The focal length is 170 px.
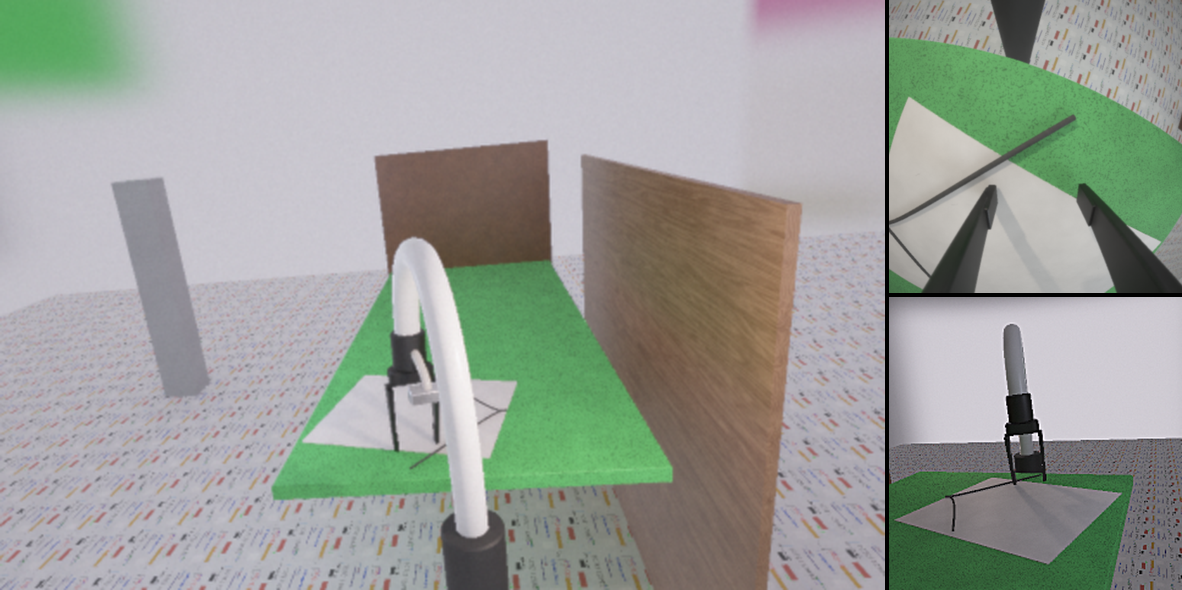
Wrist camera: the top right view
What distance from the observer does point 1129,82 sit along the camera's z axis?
870mm

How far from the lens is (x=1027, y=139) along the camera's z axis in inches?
5.06

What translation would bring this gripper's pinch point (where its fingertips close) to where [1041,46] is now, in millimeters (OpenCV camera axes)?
(33, -566, 650)

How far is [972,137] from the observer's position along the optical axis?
12.4 centimetres

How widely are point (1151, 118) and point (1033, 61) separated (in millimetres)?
844

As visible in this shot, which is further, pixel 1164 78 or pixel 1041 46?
pixel 1164 78

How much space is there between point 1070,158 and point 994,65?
94 mm

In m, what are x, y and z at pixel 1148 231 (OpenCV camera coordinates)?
(0.154, 0.114, 0.173)

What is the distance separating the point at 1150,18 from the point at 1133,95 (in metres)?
0.667

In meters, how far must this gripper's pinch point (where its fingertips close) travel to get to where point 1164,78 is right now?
1.295

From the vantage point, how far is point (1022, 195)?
0.138 m

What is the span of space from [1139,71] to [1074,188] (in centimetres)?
107.9

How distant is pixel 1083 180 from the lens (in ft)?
0.465

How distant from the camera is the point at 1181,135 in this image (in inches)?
39.40

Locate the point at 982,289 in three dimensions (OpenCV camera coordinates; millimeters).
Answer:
(-73, 205, 171)

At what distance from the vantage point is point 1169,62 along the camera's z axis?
857 mm

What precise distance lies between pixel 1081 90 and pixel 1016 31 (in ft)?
0.750

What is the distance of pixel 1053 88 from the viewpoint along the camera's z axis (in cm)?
12.1

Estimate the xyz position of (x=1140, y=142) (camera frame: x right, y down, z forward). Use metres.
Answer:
(0.100, -0.004, 0.139)

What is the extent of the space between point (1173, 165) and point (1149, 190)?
0.143ft

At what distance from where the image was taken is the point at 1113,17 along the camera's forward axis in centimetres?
76.3
